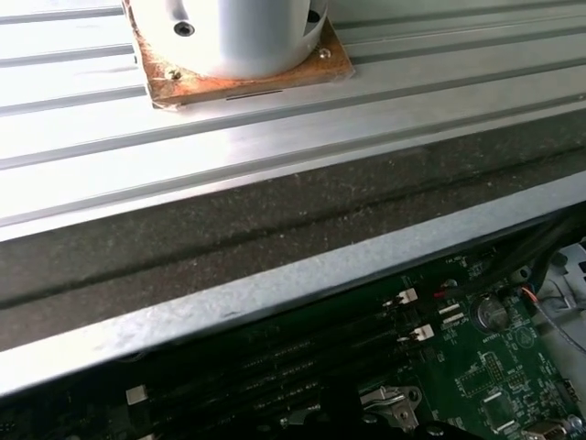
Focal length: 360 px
Depth estimate for pixel (428,31), please.
=> 13.4 inches
How far does pixel (428,126) lie from the point of view of this shot?
=> 11.7 inches
What's the z-distance of pixel (344,329) from the camera?
=> 7.8 inches
I need to know: is pixel (529,356) nearer the camera than pixel (157,115) is? Answer yes or no.
=> yes
Which is closest to the camera between pixel (3,93) and pixel (371,78)?
=> pixel (3,93)
Checking: how far is pixel (428,126) from pixel (428,31)?
=> 4.5 inches
